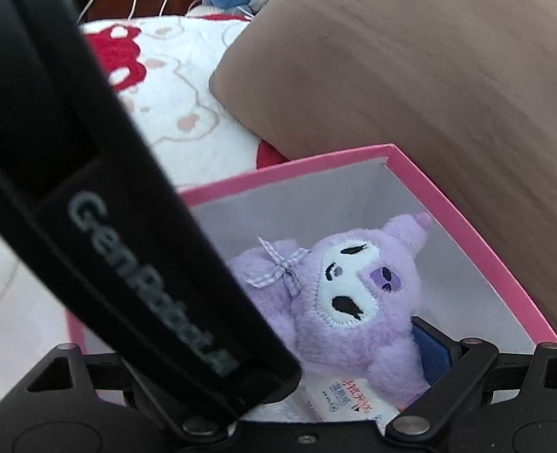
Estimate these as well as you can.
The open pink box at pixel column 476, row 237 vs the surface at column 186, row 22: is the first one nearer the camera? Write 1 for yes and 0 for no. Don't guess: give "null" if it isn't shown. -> 1
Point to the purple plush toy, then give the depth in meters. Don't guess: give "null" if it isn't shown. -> column 347, row 295, 0.129 metres
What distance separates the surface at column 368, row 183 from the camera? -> 0.247 metres.
